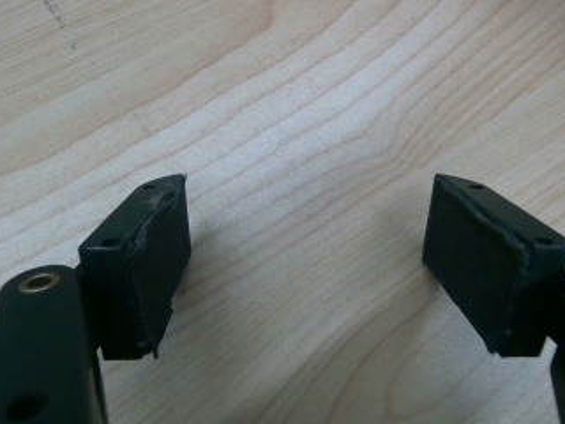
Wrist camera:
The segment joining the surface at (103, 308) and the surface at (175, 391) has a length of 3.7 cm.
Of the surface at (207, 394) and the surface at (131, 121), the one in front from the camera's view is the surface at (207, 394).
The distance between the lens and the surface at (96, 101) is 12.3 cm.
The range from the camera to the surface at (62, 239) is 10.5 cm.
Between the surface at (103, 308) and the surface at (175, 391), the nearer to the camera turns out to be the surface at (103, 308).
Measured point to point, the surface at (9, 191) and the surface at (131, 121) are 4.0 cm apart.
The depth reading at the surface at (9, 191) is 11.1 cm.
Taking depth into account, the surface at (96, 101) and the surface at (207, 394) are 9.5 cm apart.
